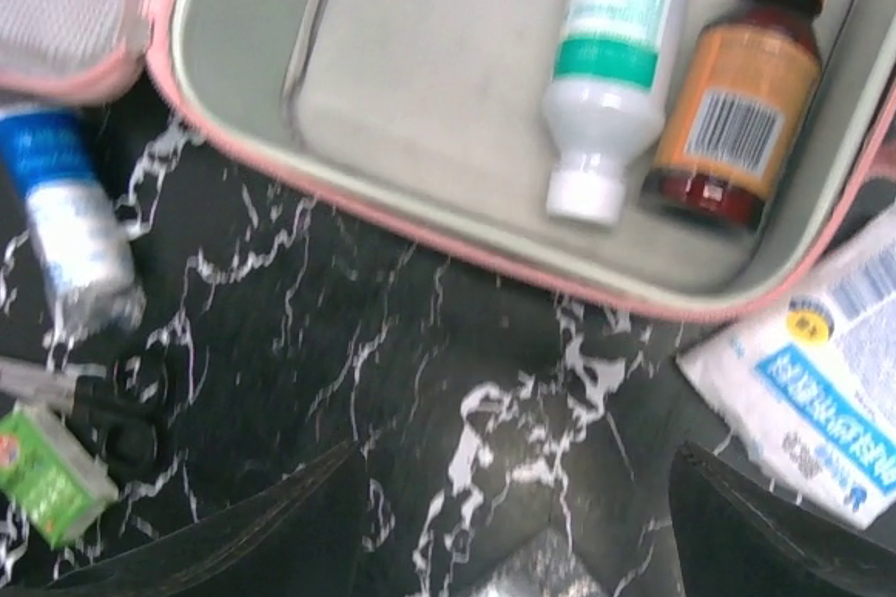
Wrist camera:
Horizontally, the small green box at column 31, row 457 is offset from the gripper to the left.
The white bottle lies to the gripper's right.
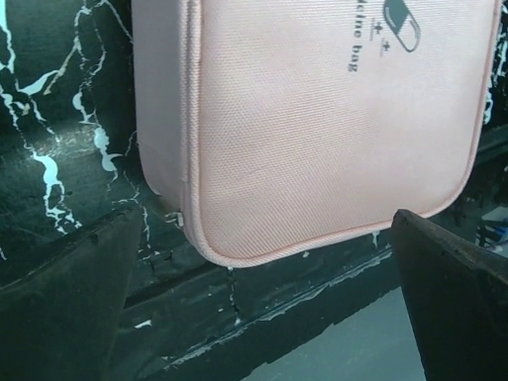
Horizontally, the bag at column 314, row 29 is offset from the gripper to the right.
The pill logo lies to the gripper's right.
